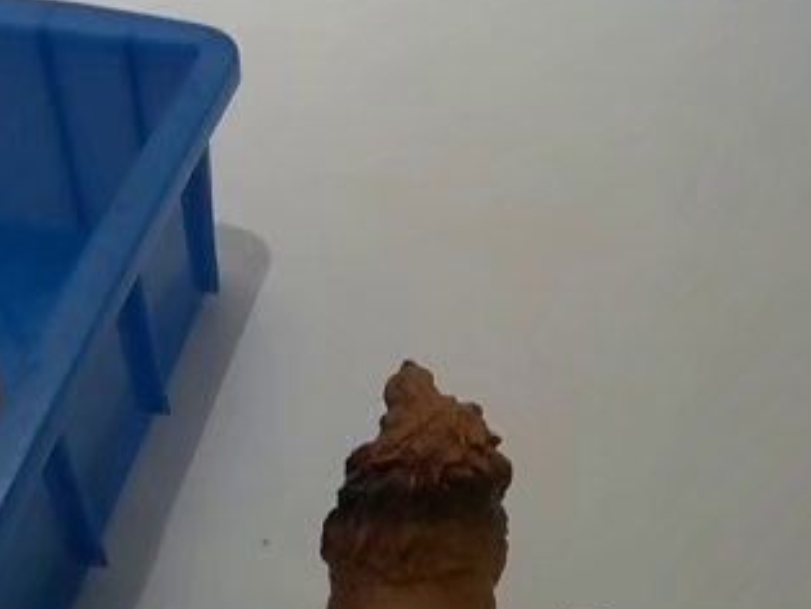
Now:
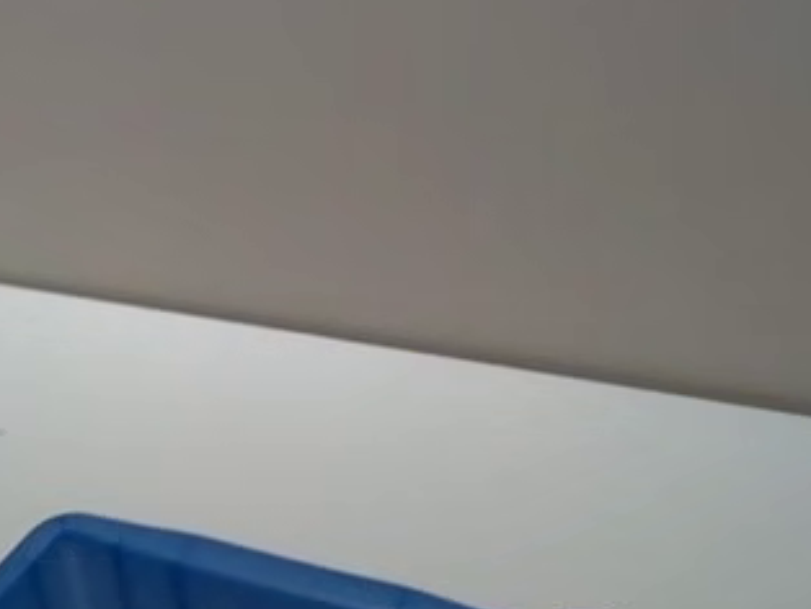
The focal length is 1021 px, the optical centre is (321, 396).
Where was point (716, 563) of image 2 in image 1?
[448, 42]
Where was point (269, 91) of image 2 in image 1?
out of view
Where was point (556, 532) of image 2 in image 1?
[279, 24]
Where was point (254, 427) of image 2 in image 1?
out of view
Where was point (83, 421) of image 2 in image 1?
out of view
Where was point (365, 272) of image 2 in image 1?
out of view
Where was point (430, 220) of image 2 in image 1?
out of view
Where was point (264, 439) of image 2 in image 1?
out of view
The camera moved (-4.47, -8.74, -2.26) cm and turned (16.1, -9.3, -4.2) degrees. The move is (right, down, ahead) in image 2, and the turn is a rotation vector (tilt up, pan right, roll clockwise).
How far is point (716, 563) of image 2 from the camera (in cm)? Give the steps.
In image 1: (448, 42)
Lens distortion: small
Corrected for the turn = (448, 42) rotated by (-16.1, 9.3, 4.2) degrees = (626, 352)
Disparity in y = 352 - 563 = -211 px
Pixels from centre = 352 - 396 = -44 px
Depth = (focal length * move down - pixels from centre * move ahead) / disparity = (1021 * (-8.74) - (-44) * (-2.26)) / (-211) = (-8923.54 - 99.44) / (-211) = -9022.98 / (-211) = 42.8 cm
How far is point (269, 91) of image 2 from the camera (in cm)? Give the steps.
In image 1: out of view, so can't triangulate
Depth ≈ 52.4 cm
